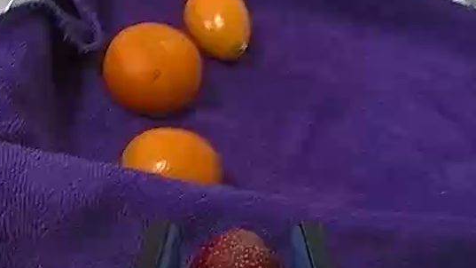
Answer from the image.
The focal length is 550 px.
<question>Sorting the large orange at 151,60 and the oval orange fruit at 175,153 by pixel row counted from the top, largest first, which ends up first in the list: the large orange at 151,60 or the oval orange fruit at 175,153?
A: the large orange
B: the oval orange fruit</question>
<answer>B</answer>
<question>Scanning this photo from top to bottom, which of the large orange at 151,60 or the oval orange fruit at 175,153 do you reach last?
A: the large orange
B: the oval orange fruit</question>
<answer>B</answer>
